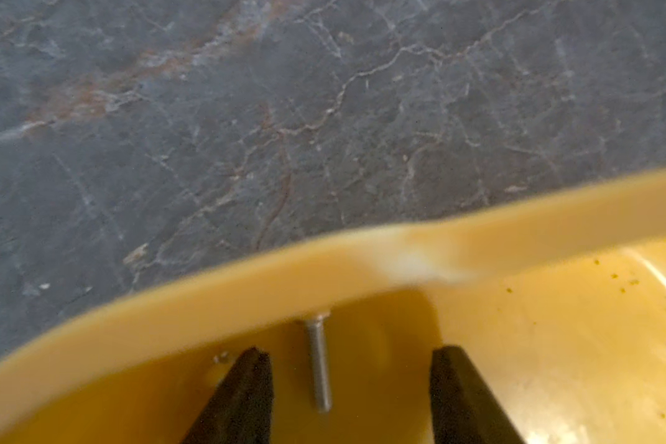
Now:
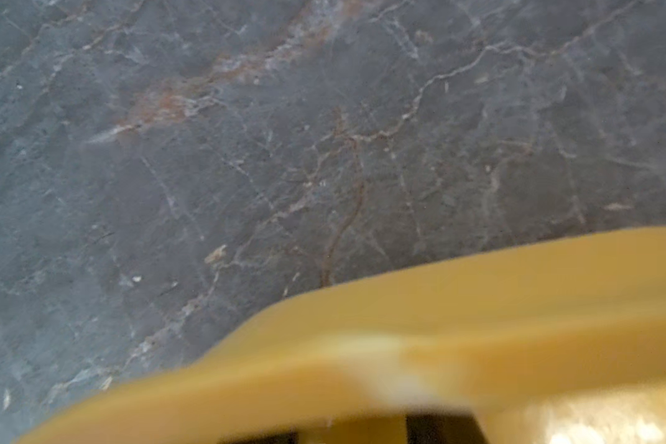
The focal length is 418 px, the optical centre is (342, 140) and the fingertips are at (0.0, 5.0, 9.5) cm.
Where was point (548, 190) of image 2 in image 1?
[457, 176]
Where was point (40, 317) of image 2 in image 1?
out of view
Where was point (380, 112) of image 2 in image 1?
[306, 107]
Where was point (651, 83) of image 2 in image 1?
[537, 81]
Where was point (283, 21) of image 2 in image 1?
[211, 19]
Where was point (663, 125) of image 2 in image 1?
[548, 117]
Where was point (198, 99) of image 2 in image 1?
[121, 94]
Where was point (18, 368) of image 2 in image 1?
out of view
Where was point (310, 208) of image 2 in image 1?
[237, 201]
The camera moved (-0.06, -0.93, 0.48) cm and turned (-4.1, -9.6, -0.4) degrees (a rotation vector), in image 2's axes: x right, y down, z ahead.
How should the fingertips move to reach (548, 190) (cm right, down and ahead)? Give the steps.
In image 1: (457, 176)
Lens distortion: small
With the camera's turn undone = (457, 176) rotated by (4.1, 9.6, 0.4) degrees = (536, 148)
Disparity in y = 148 - 190 = -42 px
Pixels from centre = 148 - 140 = 8 px
Depth = (focal length * move down - pixels from centre * move ahead) / disparity = (418 * (-0.93) - 8 * 0.48) / (-42) = (-388.74 - 3.84) / (-42) = -392.58 / (-42) = 9.3 cm
Right of the camera = (x - centre x) * depth / focal length = (548 - 342) * 9.3 / 418 = 4.6 cm
Down from the camera = (y - centre y) * depth / focal length = (190 - 140) * 9.3 / 418 = 1.1 cm
Offset = (right, down, depth) - fingertips = (4.6, 1.1, 9.3) - (0.0, 5.0, 9.5) = (4.6, -3.9, -0.2) cm
Is that point where the fingertips would close? no
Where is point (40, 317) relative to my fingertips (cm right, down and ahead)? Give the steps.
In image 1: out of view, so can't triangulate
Depth: about 11.8 cm
Right of the camera: about -8.6 cm
Down from the camera: about 4.7 cm
Offset = (right, down, depth) - fingertips = (-8.6, 4.7, 11.8) - (0.0, 5.0, 9.5) = (-8.6, -0.3, 2.3) cm
Is that point where the fingertips would close? no
